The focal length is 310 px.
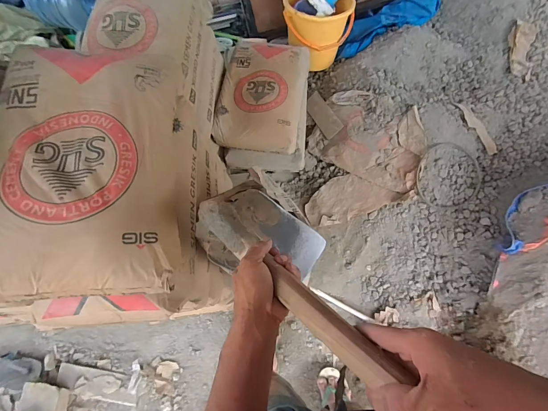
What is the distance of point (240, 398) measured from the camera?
311mm

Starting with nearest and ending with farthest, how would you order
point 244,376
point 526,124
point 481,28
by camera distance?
point 244,376, point 526,124, point 481,28

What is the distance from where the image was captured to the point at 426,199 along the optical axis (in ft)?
4.545

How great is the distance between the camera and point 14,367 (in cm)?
117.8

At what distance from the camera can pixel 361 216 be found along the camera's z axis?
135.4 centimetres

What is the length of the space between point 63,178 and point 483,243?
1512 millimetres

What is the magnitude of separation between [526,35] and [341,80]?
3.642 ft

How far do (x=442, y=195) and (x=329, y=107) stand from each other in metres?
0.712

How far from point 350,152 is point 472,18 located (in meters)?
1.271

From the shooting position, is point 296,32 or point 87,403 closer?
point 87,403

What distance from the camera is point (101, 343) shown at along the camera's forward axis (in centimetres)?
125.2

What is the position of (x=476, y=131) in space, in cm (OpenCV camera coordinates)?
(99.2, -36.1, 149.2)

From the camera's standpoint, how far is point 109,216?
54.9 centimetres

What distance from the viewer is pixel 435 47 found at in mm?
1750

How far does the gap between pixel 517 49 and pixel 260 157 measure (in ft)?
5.232

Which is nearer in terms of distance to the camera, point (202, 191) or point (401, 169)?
point (202, 191)

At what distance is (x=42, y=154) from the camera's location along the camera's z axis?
23.27 inches

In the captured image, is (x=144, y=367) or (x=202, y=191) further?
(x=144, y=367)

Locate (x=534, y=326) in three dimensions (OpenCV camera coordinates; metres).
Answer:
(1.000, 0.462, 1.169)

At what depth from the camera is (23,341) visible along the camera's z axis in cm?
127.5

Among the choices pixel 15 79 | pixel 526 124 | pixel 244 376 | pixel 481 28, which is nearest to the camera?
pixel 244 376

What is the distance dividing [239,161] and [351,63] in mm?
936

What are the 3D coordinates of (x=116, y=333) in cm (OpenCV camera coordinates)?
(-65.3, 53.0, 126.1)
